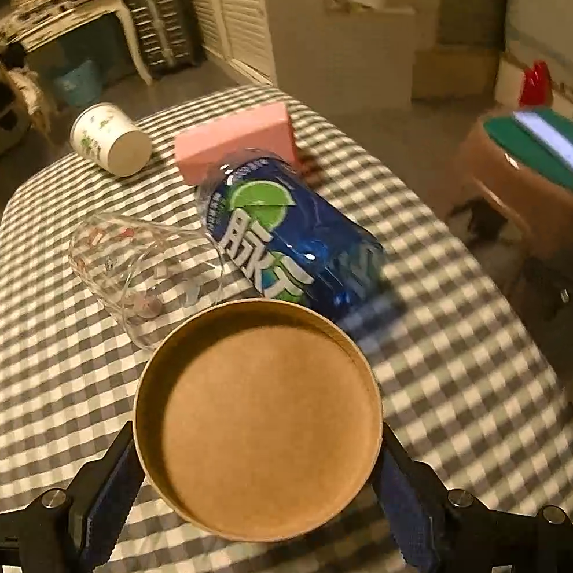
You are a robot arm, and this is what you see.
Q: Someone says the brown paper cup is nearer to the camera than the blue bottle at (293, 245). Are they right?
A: Yes.
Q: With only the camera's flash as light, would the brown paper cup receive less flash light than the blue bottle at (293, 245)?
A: No.
